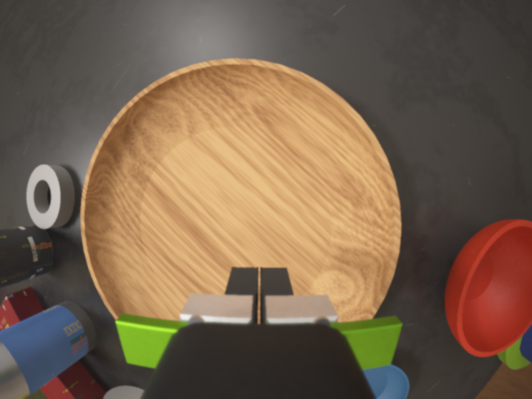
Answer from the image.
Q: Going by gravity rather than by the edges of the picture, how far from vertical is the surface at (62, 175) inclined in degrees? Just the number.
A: 0
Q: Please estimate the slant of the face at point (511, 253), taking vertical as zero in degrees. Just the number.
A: 42
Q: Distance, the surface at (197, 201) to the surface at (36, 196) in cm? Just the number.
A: 17.7
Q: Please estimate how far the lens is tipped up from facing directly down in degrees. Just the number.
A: 6
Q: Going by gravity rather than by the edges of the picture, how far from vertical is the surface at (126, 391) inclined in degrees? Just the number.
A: 0
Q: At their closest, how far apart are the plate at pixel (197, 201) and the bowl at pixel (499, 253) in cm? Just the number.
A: 4.4
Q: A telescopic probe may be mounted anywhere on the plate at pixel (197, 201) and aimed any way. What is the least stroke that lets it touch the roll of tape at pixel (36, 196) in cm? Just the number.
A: 4.3
